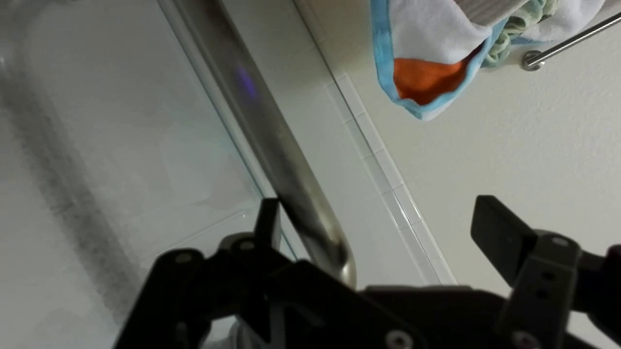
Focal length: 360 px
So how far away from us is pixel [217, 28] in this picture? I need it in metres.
0.142 m
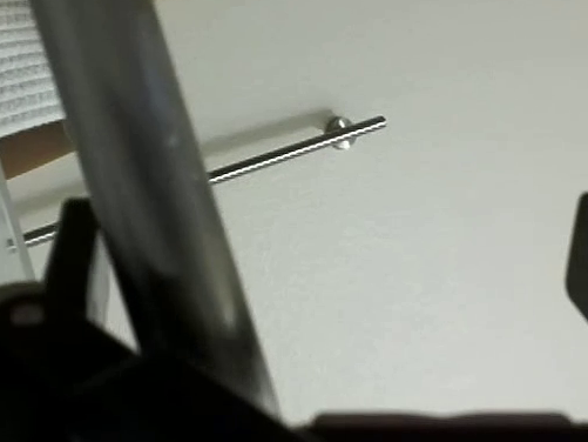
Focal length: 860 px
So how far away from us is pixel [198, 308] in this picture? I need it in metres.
0.127 m
